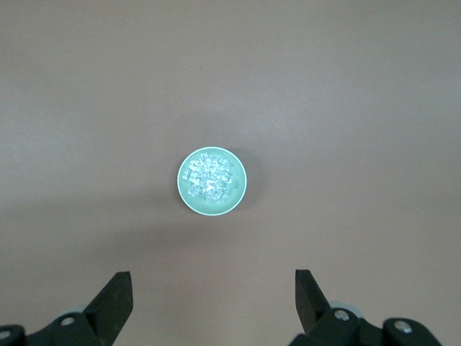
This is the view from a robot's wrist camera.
Which way to the bowl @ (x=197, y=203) from the tool tip, left or right?
=> Left
Along the gripper's pointing direction, how far is the fingertip plane from the bowl?
=> Approx. 40.0 centimetres
